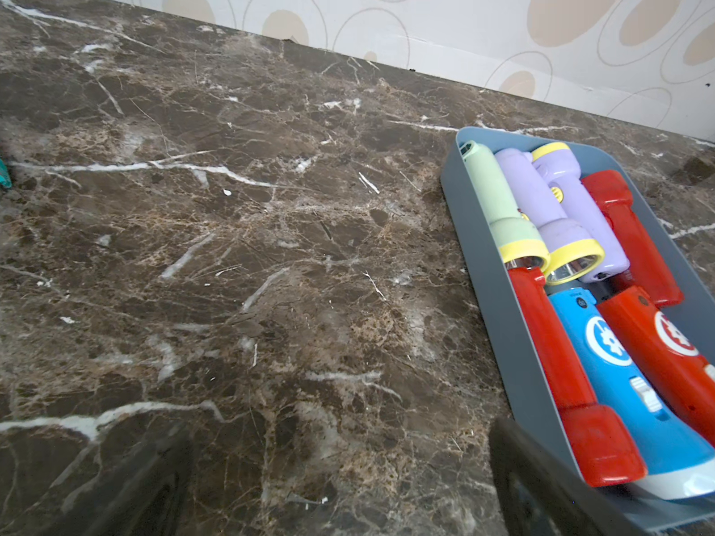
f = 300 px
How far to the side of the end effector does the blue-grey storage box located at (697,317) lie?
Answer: Right: 28.4 cm
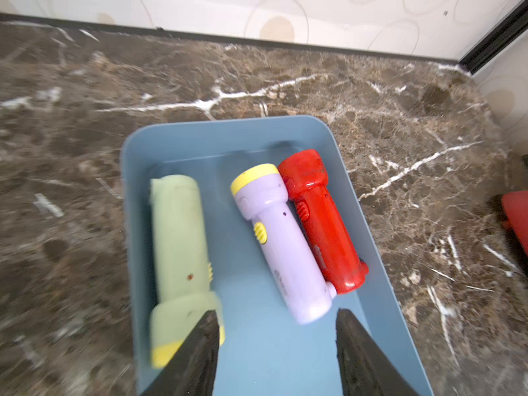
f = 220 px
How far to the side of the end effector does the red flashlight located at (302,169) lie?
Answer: Right: 2.3 cm
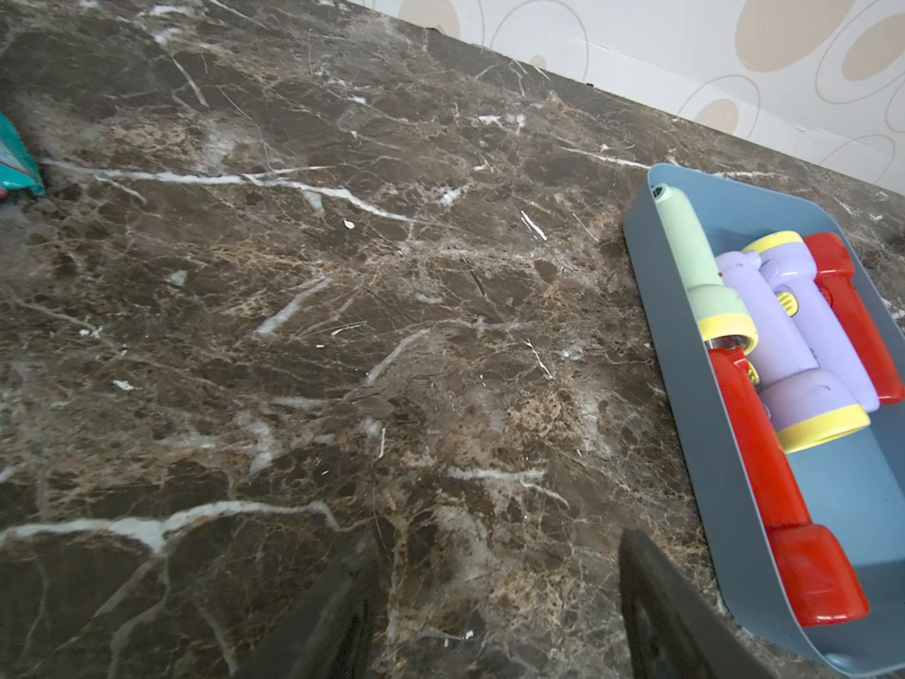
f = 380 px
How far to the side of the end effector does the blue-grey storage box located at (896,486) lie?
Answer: Right: 26.6 cm
